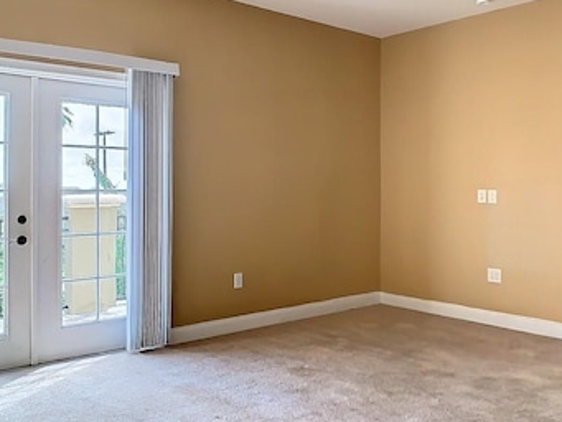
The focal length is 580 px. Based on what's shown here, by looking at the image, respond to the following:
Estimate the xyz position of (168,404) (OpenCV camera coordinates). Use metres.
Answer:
(-0.64, 1.12, 3.44)

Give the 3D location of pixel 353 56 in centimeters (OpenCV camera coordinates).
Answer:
(77, -163, 600)

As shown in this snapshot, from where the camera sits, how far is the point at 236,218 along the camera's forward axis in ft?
16.9

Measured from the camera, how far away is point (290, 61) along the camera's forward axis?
5475 mm

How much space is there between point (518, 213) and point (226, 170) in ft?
8.67

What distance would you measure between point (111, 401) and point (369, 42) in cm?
442

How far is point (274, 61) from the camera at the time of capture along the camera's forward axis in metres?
5.35

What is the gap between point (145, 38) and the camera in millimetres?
4562

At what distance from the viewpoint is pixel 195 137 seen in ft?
15.9

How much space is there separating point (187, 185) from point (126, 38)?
1238 millimetres

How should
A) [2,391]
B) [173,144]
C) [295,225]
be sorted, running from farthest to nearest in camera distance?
1. [295,225]
2. [173,144]
3. [2,391]

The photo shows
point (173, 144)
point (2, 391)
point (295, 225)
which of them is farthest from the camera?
point (295, 225)

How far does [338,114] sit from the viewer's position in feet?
19.3

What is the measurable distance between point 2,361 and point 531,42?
489 cm

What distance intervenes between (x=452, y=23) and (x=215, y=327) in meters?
3.65

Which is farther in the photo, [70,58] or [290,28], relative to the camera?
[290,28]

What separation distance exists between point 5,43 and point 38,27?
27 cm

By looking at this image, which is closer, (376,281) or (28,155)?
(28,155)

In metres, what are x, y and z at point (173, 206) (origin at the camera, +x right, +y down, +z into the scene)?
(-0.86, -0.04, 4.74)

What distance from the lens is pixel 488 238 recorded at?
5.33 meters

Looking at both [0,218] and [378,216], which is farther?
[378,216]

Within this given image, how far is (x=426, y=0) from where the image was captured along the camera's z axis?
16.1 ft

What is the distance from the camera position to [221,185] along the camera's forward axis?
5.03 m
